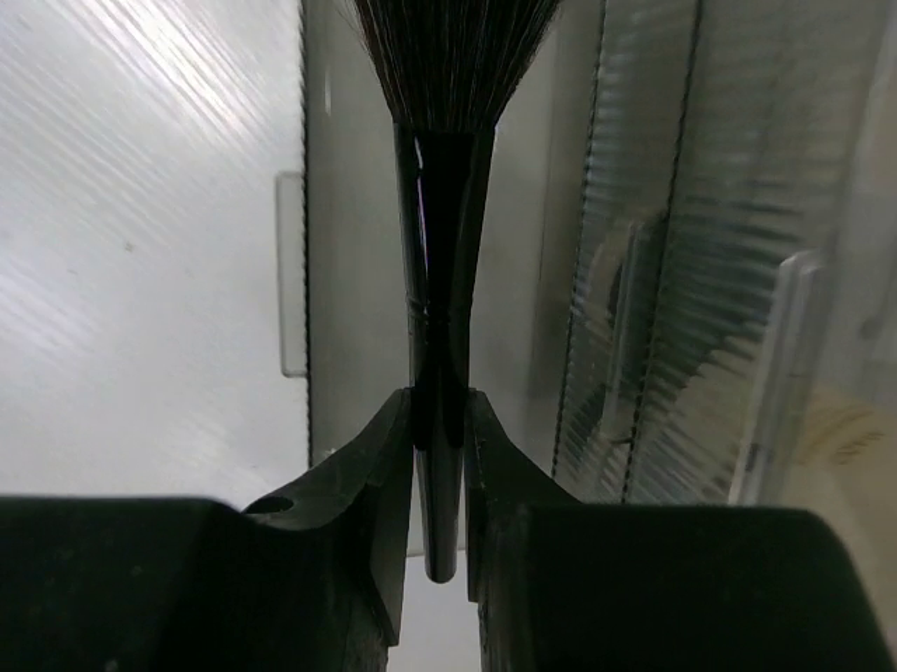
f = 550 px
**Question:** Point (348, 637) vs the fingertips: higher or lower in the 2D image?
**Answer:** Point (348, 637) is lower in the 2D image.

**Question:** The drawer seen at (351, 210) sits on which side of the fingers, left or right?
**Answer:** Easy: left.

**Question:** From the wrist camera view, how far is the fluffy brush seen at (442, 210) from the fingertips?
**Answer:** I'd put it at 5.9 cm.

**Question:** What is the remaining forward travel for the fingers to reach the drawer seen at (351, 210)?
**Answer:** 10.5 cm.

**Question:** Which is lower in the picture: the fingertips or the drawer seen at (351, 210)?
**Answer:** The fingertips are lower in the picture.

